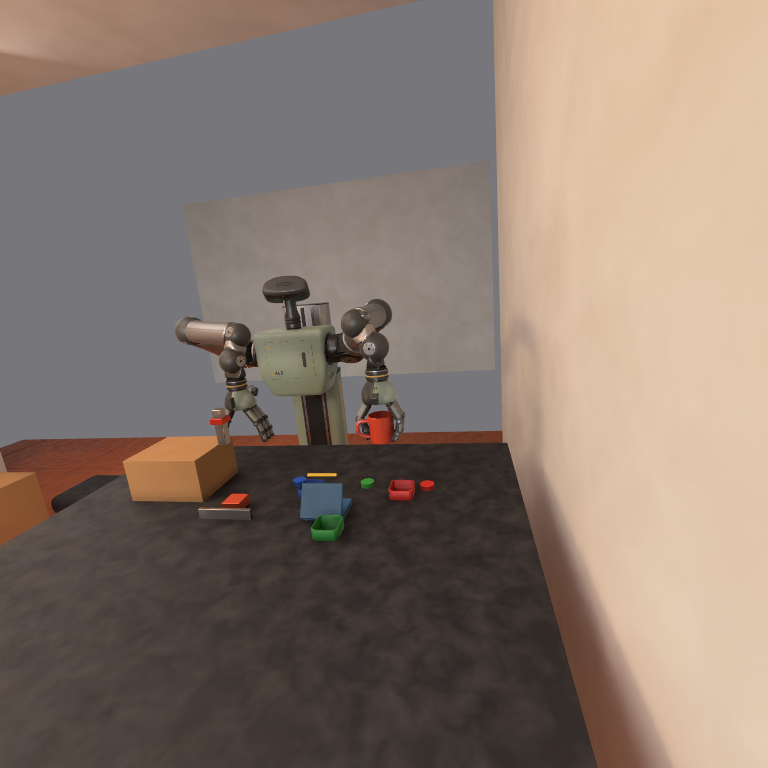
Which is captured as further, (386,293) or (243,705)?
(386,293)

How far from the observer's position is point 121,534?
0.970 m

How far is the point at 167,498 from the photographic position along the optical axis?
1108 mm

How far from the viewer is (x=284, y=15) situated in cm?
210.4

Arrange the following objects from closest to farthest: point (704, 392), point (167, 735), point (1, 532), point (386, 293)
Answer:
point (704, 392) → point (167, 735) → point (1, 532) → point (386, 293)

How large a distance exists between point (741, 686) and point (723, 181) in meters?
0.412

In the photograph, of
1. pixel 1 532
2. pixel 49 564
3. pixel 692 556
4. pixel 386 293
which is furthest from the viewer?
pixel 386 293

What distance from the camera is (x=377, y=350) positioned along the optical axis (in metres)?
1.015

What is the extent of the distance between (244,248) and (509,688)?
6.366 meters

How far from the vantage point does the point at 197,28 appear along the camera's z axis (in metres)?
2.143

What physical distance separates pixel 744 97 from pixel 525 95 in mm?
1143

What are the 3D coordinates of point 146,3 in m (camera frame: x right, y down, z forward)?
(-1.124, -1.801, 1.934)

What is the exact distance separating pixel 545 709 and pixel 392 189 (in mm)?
5770

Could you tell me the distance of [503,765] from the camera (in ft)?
1.459

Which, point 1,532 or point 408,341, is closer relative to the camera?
point 1,532

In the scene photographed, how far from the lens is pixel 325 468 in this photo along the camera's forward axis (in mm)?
1229

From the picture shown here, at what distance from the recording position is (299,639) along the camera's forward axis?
2.068 ft

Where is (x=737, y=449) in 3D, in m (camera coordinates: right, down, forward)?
(0.283, 0.052, 0.327)

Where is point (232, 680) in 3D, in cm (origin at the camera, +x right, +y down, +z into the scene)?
(-21.2, 41.6, 57.3)

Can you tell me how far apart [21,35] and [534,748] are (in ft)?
11.076

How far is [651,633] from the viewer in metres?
0.503

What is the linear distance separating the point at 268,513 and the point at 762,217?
3.291ft

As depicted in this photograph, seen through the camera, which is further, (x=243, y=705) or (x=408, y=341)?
(x=408, y=341)
